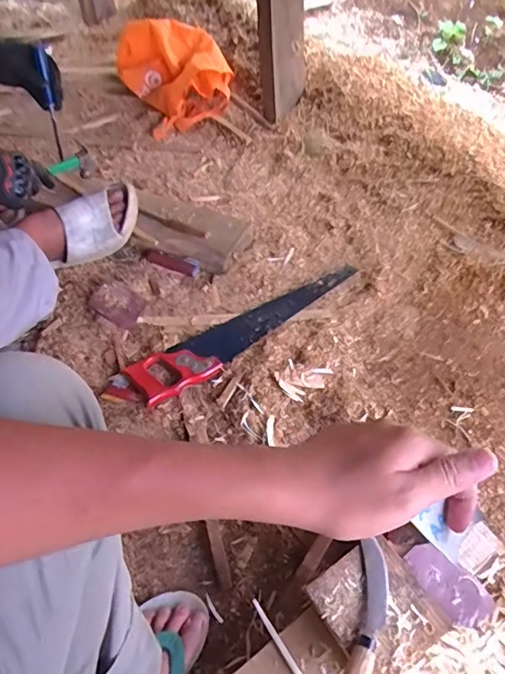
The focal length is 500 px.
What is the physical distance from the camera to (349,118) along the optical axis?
3.875ft

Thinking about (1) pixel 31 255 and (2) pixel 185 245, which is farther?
(2) pixel 185 245

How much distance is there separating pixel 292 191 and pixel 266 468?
3.105 ft

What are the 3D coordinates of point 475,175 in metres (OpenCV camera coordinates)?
(0.452, -0.326, 1.021)

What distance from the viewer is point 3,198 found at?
0.922 metres

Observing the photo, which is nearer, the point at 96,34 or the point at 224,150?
the point at 224,150

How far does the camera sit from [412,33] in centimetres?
232.3

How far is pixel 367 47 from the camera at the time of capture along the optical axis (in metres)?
2.292

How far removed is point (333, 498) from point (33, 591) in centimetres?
23.1

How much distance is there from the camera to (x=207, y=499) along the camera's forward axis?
0.289 meters

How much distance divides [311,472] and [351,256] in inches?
29.40

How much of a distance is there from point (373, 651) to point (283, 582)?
16.8cm

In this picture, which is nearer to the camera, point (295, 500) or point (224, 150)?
point (295, 500)

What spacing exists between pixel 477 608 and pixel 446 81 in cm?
231.2

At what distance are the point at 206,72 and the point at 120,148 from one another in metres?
0.285

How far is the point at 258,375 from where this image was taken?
0.801 meters

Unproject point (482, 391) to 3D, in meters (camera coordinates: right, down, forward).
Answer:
(0.360, 0.086, 0.791)

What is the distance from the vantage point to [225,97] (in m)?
1.274

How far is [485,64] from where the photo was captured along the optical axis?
88.71 inches

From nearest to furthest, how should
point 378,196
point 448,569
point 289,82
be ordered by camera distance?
point 448,569, point 378,196, point 289,82

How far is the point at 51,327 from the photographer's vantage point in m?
0.907

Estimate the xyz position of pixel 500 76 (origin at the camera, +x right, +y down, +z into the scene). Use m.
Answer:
(1.101, -1.155, 2.240)

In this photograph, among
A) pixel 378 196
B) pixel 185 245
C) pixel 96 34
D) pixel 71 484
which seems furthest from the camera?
pixel 96 34
